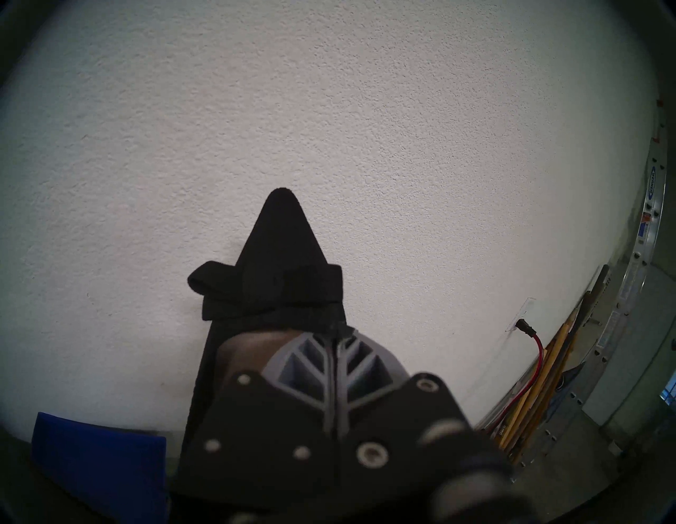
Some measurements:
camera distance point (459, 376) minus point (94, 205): 504 mm
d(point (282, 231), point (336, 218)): 124 mm
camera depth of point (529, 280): 587 mm
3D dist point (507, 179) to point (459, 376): 537 mm
